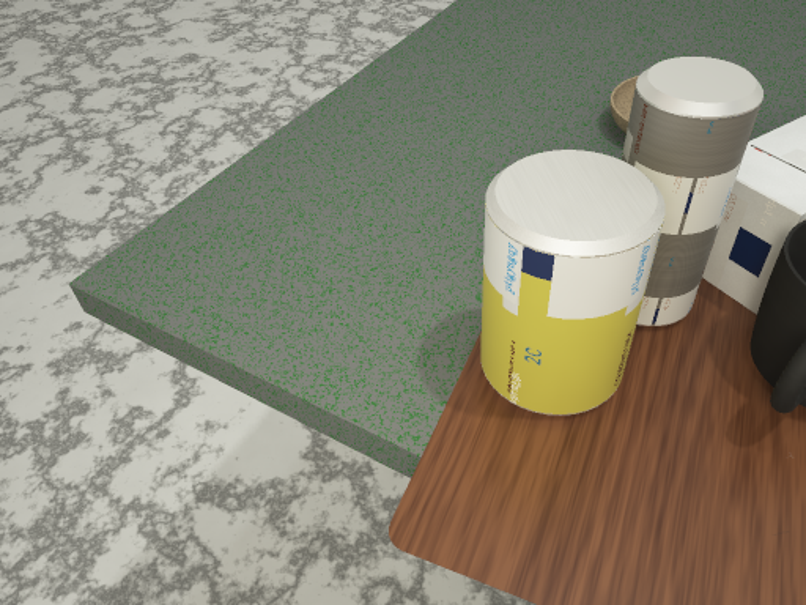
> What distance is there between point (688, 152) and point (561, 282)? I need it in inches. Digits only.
3.4
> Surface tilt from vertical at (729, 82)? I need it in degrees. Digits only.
90
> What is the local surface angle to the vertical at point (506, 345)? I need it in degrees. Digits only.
0
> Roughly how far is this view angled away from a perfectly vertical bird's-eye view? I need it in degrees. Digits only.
46
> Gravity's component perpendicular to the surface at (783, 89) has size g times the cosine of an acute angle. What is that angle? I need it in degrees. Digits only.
0
